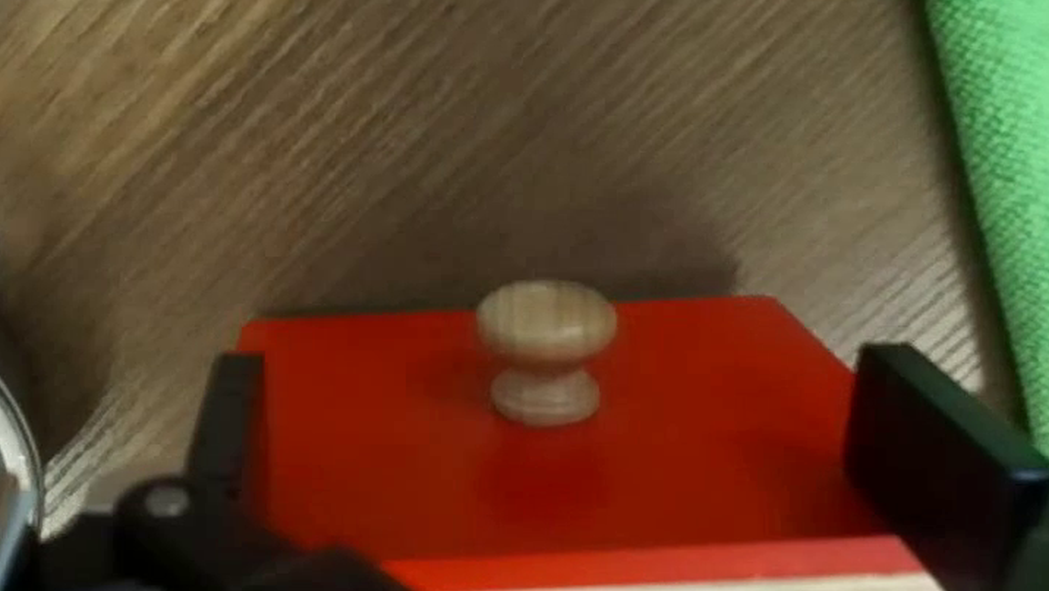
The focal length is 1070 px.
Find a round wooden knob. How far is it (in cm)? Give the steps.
Location: (548, 321)
Edges: (547, 280), (547, 427)
Apparent size = 427 - 280 = 147 px
Real size ≈ 2.6 cm
Distance from the camera = focal length · real size / apparent size = 1070 · 2.6 / 147 = 18.9 cm
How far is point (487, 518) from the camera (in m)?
0.16
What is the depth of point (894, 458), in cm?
14.9
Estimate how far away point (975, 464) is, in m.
0.13
